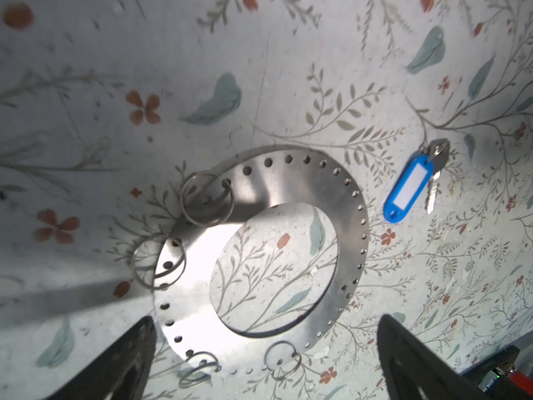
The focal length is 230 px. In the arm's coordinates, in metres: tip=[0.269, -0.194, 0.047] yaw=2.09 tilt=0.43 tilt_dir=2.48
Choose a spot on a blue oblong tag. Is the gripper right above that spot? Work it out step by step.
Blue oblong tag: pixel (412, 181)
Going straight down, the gripper lands at: (237, 277)
Error right in the image ≈ 0.126 m
Error up in the image ≈ 0.042 m
Image right, in the arm's axes = (cos(yaw), sin(yaw)) = (cos(2.09), sin(2.09)) = (-0.496, 0.868)
Image up, in the arm's axes = (-sin(yaw), cos(yaw)) = (-0.868, -0.496)
Move = error right · image right + error up · image up = 0.126 · (-0.496, 0.868) + 0.042 · (-0.868, -0.496) = (-0.099, 0.089) m
Goal = tip + move = (0.269, -0.194) + (-0.099, 0.089) = (0.170, -0.105) m
Length of the move = √((-0.099)² + 0.089²) = 0.133 m
Lined up (within 0.02 m)? 0.133 ≥ 0.02, so no
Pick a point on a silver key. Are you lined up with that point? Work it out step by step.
Silver key: pixel (439, 146)
Going straight down, the gripper lands at: (237, 277)
Error right in the image ≈ 0.149 m
Error up in the image ≈ 0.063 m
Image right, in the arm's axes = (cos(yaw), sin(yaw)) = (cos(2.09), sin(2.09)) = (-0.496, 0.868)
Image up, in the arm's axes = (-sin(yaw), cos(yaw)) = (-0.868, -0.496)
Move = error right · image right + error up · image up = 0.149 · (-0.496, 0.868) + 0.063 · (-0.868, -0.496) = (-0.129, 0.098) m
Goal = tip + move = (0.269, -0.194) + (-0.129, 0.098) = (0.140, -0.096) m
Length of the move = √((-0.129)² + 0.098²) = 0.162 m
Lined up (within 0.02 m)? 0.162 ≥ 0.02, so no
